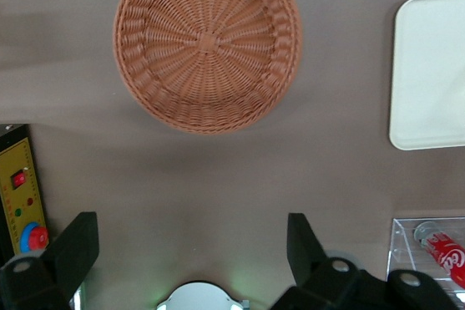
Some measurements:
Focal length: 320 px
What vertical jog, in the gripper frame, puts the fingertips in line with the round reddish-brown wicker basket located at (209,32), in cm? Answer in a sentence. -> The up/down offset of the round reddish-brown wicker basket from the tool axis, in the gripper's own frame, is 12.4 cm up.
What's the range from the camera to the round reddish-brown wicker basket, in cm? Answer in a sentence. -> In camera coordinates, the round reddish-brown wicker basket has a depth of 54.2 cm.
